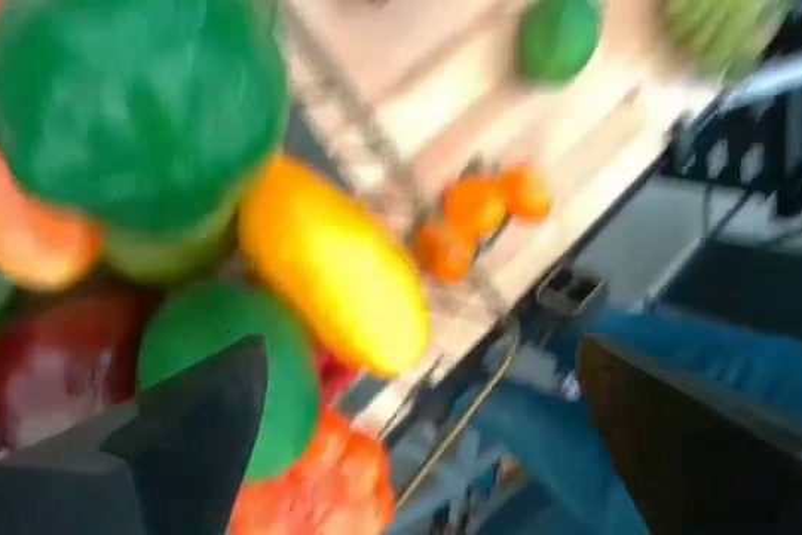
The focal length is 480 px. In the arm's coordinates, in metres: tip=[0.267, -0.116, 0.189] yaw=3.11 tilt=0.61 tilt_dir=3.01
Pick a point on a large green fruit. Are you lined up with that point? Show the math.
Large green fruit: at (559, 30)
Spot straight below the gripper: (251, 235)
Offset right in the image ≈ 0.240 m
Offset up in the image ≈ 0.083 m
Image right, in the arm's axes = (cos(yaw), sin(yaw)) = (cos(3.11), sin(3.11)) = (-1.000, 0.032)
Image up, in the arm's axes = (-sin(yaw), cos(yaw)) = (-0.032, -1.000)
Move = offset right * image right + offset up * image up = 0.240 * (-1.000, 0.032) + 0.083 * (-0.032, -1.000) = (-0.243, -0.075) m
Goal = tip + move = (0.267, -0.116) + (-0.243, -0.075) = (0.024, -0.191) m
Length of the move = sqrt((-0.243)^2 + (-0.075)^2) = 0.254 m
Lined up (within 0.02 m)? 0.254 >= 0.02, so no
